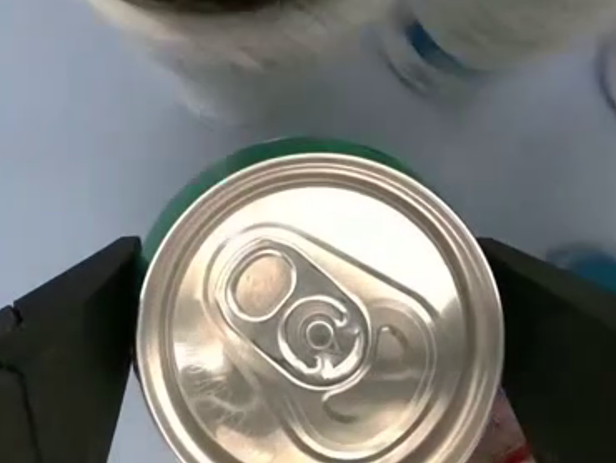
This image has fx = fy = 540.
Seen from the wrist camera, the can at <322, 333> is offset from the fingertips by 1 millimetre right.
